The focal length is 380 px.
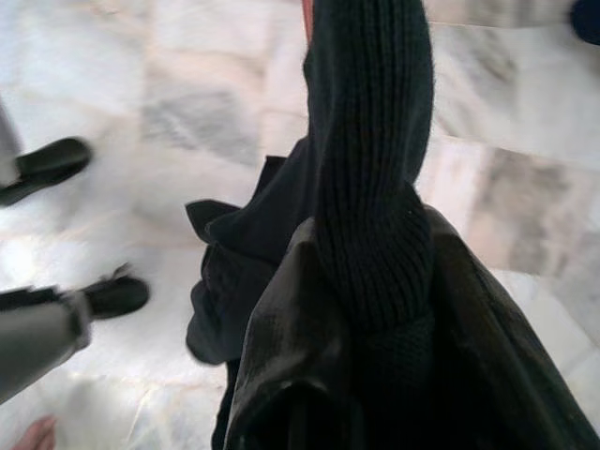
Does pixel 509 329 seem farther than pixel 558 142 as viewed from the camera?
No

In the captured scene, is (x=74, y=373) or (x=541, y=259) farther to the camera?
(x=541, y=259)

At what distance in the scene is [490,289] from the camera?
61mm

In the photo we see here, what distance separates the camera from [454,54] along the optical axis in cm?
95.0

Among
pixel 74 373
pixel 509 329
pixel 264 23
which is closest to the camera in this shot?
pixel 509 329

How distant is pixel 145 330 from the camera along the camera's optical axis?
72.9 centimetres

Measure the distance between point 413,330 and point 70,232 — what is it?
78.7 centimetres

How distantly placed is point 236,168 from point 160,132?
0.553 ft

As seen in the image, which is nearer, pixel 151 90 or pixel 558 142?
pixel 151 90

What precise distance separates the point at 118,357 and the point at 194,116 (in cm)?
49.7

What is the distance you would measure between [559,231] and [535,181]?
142 millimetres

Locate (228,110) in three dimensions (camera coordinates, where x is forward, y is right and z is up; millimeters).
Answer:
(806, -153, 236)

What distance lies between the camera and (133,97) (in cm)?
77.0

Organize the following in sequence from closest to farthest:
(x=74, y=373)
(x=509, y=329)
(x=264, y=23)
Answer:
(x=509, y=329)
(x=74, y=373)
(x=264, y=23)

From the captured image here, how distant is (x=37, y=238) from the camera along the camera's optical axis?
2.284 feet

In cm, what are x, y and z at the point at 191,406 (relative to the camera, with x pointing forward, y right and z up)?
(74.0, -21.3, -36.3)

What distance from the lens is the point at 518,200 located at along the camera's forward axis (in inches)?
37.63

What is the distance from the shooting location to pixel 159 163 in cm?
76.6

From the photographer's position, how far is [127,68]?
772 millimetres

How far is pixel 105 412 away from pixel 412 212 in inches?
32.45

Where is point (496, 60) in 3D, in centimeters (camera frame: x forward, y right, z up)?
(97.8, 50.8, 41.6)

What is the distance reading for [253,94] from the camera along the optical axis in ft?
2.69

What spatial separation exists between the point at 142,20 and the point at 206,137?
0.28 metres
